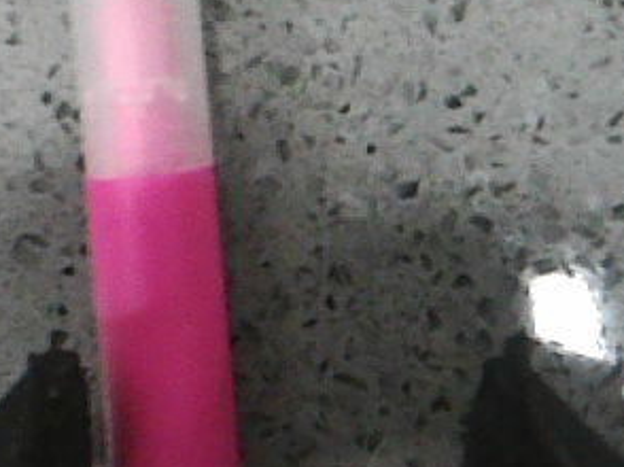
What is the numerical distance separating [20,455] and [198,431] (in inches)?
1.36

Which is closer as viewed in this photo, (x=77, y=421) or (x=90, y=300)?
(x=77, y=421)

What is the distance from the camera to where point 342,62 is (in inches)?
5.18

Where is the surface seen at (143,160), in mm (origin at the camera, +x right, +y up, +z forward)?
(-19, 8, 120)

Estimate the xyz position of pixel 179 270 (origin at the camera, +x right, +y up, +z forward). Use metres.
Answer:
(-0.015, -0.004, 0.120)

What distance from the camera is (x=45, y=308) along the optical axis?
0.135m

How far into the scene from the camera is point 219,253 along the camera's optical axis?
0.126 metres

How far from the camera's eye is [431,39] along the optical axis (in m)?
0.131

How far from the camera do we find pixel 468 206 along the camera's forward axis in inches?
5.26

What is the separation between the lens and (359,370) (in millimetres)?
136

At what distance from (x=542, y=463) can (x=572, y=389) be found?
46mm

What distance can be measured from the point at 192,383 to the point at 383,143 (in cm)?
3.8

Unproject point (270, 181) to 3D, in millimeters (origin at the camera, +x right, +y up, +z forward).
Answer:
(-5, 7, 133)

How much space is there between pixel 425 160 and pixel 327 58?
0.018 metres

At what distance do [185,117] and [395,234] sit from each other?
3.2 centimetres

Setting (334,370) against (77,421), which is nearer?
(77,421)

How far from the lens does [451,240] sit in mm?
134

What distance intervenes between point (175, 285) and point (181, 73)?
25mm

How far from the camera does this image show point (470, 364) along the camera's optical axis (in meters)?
0.136

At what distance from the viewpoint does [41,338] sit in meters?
0.135
